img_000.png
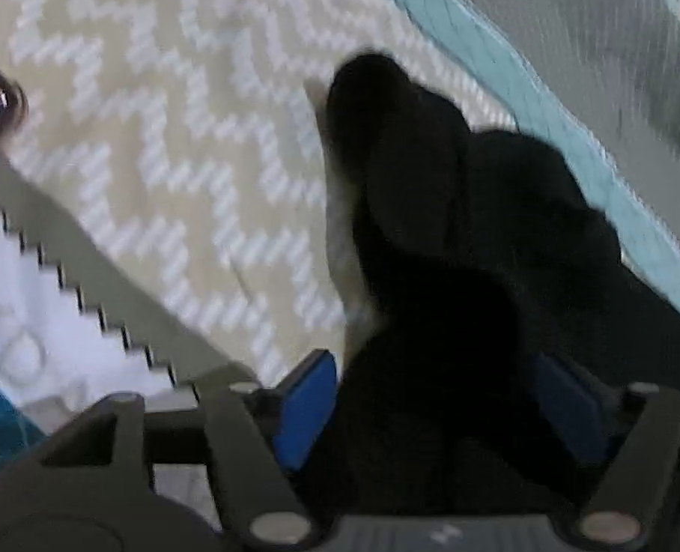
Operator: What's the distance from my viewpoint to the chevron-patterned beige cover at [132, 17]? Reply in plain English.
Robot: The distance from the camera to the chevron-patterned beige cover at [132, 17] comes out to 21.7 centimeters.
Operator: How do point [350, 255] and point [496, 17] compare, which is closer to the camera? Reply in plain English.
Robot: Looking at point [350, 255] and point [496, 17], what sits nearer the lens is point [350, 255].
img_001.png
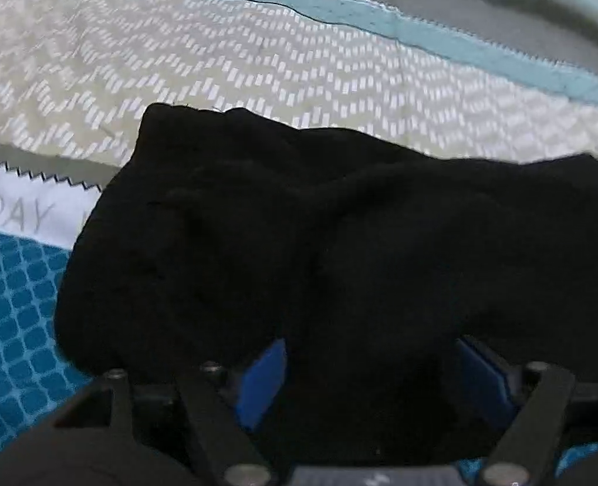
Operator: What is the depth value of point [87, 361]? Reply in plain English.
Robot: The depth of point [87, 361] is 15.0 centimeters.
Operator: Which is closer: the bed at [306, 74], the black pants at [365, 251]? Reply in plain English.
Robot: The bed at [306, 74] and the black pants at [365, 251] differ in depth, and the closer of them is the black pants.
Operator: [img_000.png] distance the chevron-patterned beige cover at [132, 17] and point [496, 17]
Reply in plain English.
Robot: From the chevron-patterned beige cover at [132, 17] to point [496, 17] it is 32.0 centimeters.
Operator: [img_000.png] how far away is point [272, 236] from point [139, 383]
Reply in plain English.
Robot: The distance separating point [139, 383] and point [272, 236] is roughly 7.9 centimeters.
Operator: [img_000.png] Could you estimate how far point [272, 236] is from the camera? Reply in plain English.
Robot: In camera coordinates, point [272, 236] has a depth of 21.8 centimeters.
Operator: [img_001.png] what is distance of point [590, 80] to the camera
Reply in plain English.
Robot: From the look of it, point [590, 80] is 46.5 centimeters from the camera.
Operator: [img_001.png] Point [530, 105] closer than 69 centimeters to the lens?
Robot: Yes.
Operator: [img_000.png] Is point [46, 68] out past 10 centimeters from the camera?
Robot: Yes.
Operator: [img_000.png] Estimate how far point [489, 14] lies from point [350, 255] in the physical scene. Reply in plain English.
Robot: The estimated distance from point [489, 14] to point [350, 255] is 29.9 centimeters.
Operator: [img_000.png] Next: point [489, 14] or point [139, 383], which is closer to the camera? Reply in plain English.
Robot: Checking point [489, 14] against point [139, 383], the one with less depth is point [139, 383].
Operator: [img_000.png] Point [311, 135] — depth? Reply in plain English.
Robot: From where the picture was taken, point [311, 135] is about 25.1 centimeters away.
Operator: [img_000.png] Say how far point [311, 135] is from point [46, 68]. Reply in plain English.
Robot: Point [311, 135] and point [46, 68] sit about 12.4 centimeters from each other.
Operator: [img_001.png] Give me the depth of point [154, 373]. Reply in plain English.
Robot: From the look of it, point [154, 373] is 14.0 centimeters from the camera.
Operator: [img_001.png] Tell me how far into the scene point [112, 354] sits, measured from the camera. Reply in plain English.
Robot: The depth of point [112, 354] is 14.5 centimeters.
